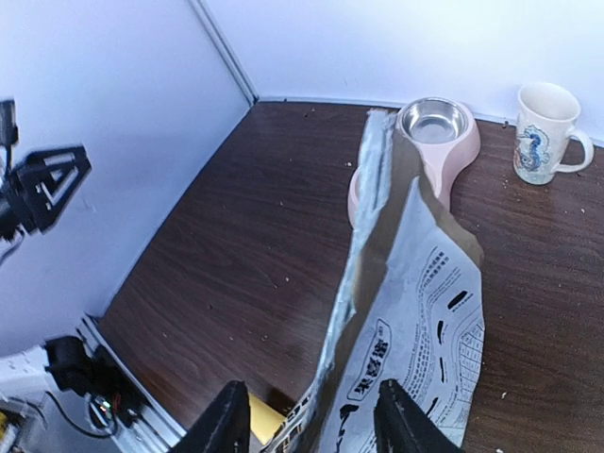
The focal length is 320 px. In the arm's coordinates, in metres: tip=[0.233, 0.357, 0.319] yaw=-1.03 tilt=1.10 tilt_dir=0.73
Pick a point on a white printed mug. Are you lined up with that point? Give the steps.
White printed mug: pixel (535, 146)
Spot straight below the gripper: (317, 397)
Error right in the image ≈ 0.256 m
Error up in the image ≈ 0.287 m
Image right, in the arm's axes = (cos(yaw), sin(yaw)) = (cos(-1.03), sin(-1.03)) = (0.515, -0.857)
Image up, in the arm's axes = (-sin(yaw), cos(yaw)) = (0.857, 0.515)
Move = error right × image right + error up × image up = 0.256 × (0.515, -0.857) + 0.287 × (0.857, 0.515) = (0.378, -0.072) m
Target = tip + move = (0.233, 0.357) + (0.378, -0.072) = (0.611, 0.285) m
Distance to move = √(0.378² + (-0.072)²) = 0.385 m
Lined up (within 0.02 m)? 0.385 ≥ 0.02, so no
